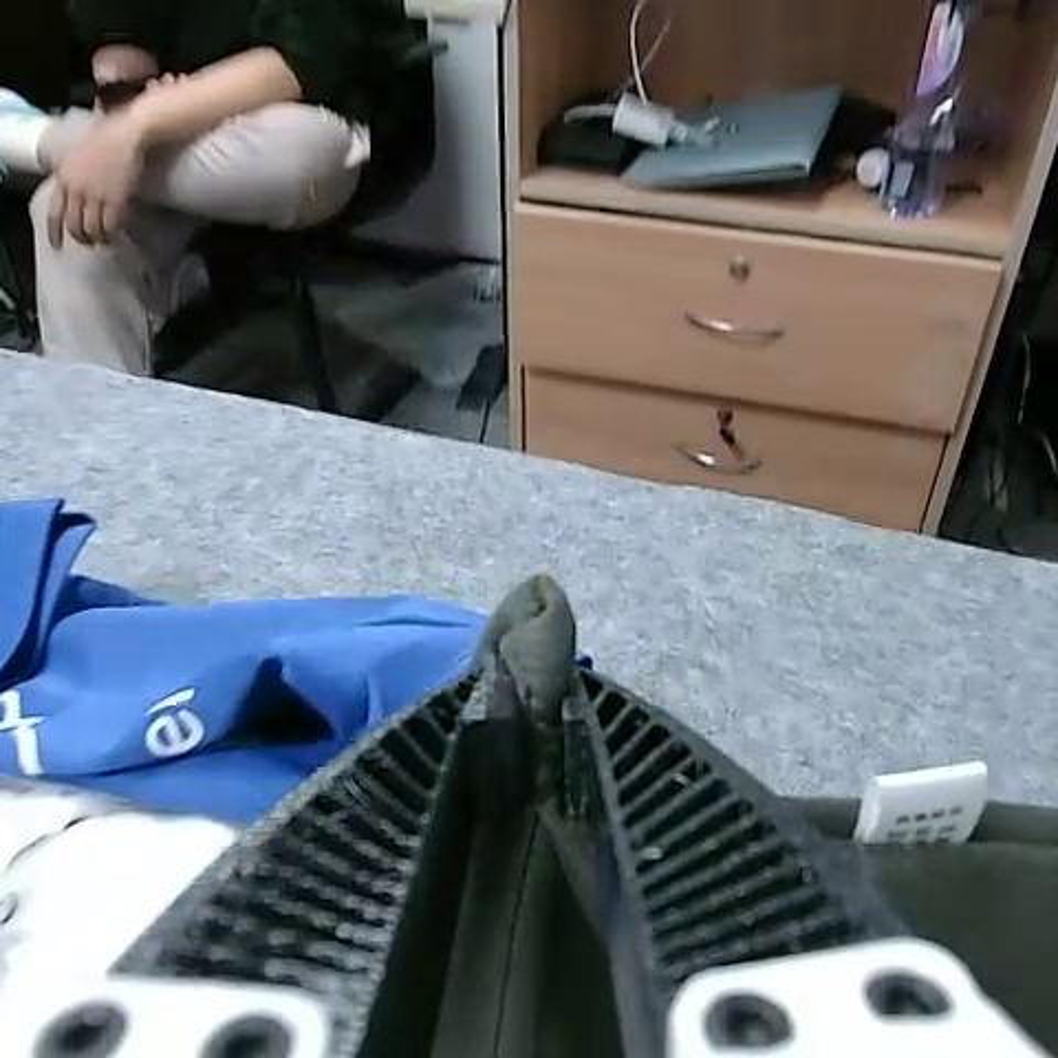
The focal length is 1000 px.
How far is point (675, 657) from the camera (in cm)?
35.9
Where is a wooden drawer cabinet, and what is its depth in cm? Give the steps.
Location: (765, 309)
Edge pixels: (517, 282), (975, 348)
Size in pixels = √((975 - 517)² + (348 - 282)²) = 463 px
Real size ≈ 48.2 cm
Depth = focal length × real size / size in pixels = 1000 × 48.2 / 463 = 104.1 cm
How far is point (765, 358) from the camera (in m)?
1.08
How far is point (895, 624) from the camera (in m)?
0.37
